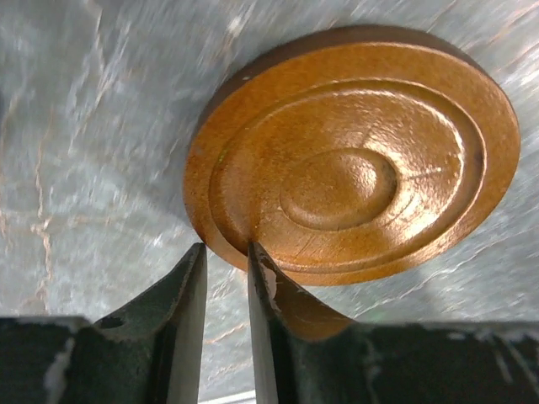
### gripper aperture needed for the brown wooden coaster?
approx. 4.0in

### Work out how far the brown wooden coaster is from the camera's viewpoint.
approx. 4.8in

